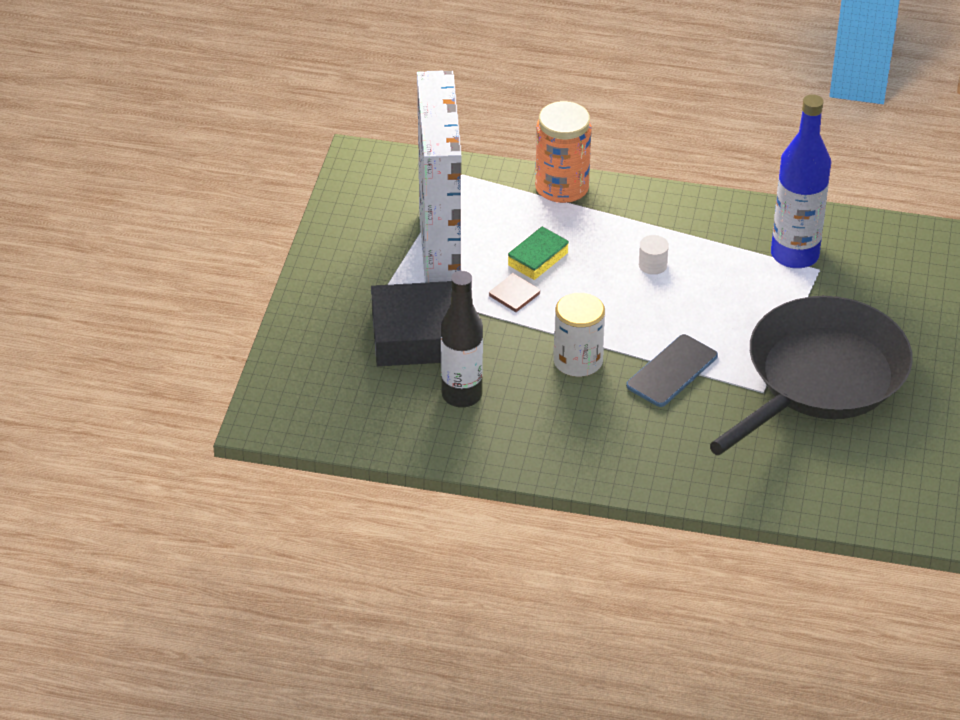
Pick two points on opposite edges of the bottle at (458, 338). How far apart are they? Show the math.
Physical size ≈ 5.9 cm
Opposite edges: (441, 338), (482, 338)
Size in pixels = 482 − 441 = 41 px
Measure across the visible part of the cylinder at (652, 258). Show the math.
Physical size ≈ 6.0 cm
Opposite edges: (652, 274), (654, 235)
Size in pixels = √((654 − 652)² + (274 − 235)²) = 39 px
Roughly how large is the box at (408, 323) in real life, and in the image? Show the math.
Physical size ≈ 10.1 cm
Opposite edges: (373, 326), (441, 322)
Size in pixels = √((441 − 373)² + (326 − 322)²) = 68 px
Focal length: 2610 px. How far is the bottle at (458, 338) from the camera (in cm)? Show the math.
Distance = focal length × physical size / size in pixels = 2610 × 5.9 / 41 = 375.6 cm
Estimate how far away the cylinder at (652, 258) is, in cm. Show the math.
Distance = focal length × physical size / size in pixels = 2610 × 6.0 / 39 = 401.5 cm
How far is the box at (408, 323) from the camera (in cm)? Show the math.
Distance = focal length × physical size / size in pixels = 2610 × 10.1 / 68 = 387.7 cm
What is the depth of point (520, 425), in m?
3.792
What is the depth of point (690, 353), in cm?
388.5
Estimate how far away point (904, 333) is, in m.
3.865
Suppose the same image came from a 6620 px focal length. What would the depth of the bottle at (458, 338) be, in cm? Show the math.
Distance = focal length × physical size / size in pixels = 6620 × 5.9 / 41 = 952.6 cm
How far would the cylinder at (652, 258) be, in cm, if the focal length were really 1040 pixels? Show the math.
Distance = focal length × physical size / size in pixels = 1040 × 6.0 / 39 = 160.0 cm
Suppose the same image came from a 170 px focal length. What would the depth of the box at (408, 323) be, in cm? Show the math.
Distance = focal length × physical size / size in pixels = 170 × 10.1 / 68 = 25.2 cm
